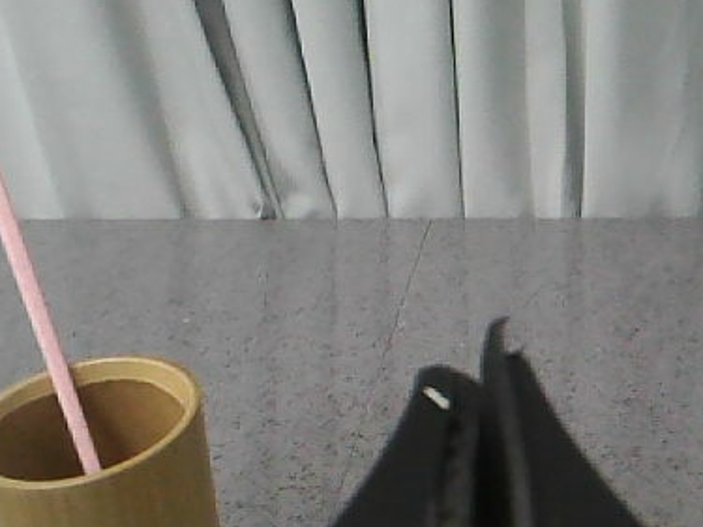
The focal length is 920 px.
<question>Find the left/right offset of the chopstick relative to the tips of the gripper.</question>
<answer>Left by 0.167 meters.</answer>
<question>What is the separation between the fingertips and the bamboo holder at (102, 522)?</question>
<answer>0.240 meters.</answer>
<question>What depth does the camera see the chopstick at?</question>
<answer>0.358 meters.</answer>
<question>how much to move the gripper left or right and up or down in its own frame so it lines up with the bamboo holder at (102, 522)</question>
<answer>Left by 0.122 meters / down by 0.143 meters.</answer>
